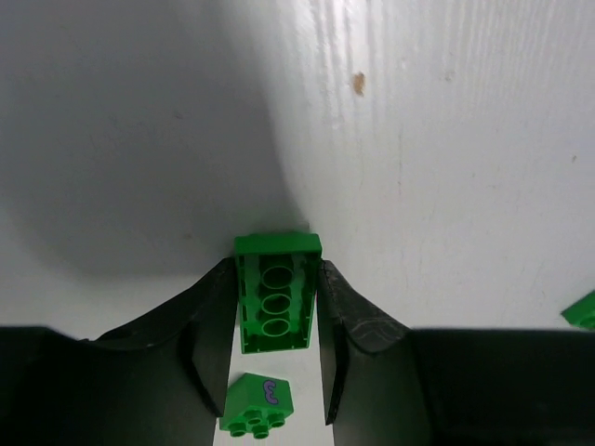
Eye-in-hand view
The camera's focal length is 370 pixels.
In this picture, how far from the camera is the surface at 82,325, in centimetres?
15.9 cm

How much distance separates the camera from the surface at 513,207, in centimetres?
15.9 cm

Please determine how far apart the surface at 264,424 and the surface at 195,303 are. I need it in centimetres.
15.0 cm

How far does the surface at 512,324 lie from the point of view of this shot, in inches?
9.0 in

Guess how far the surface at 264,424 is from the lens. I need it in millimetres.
211 mm

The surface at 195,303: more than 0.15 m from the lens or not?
no

